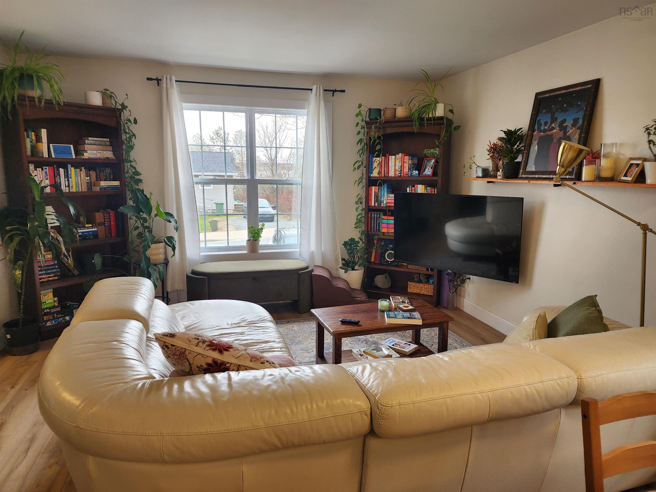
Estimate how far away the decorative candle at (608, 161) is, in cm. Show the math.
Edge pixels: (609, 142), (605, 180)
Real size ~ 23.8 cm
Size in the image = sqrt((609 - 605)**2 + (180 - 142)**2) = 38 px
Focal length ~ 440 px
Depth = focal length * real size / size in the image = 440 * 23.8 / 38 = 275.6 cm
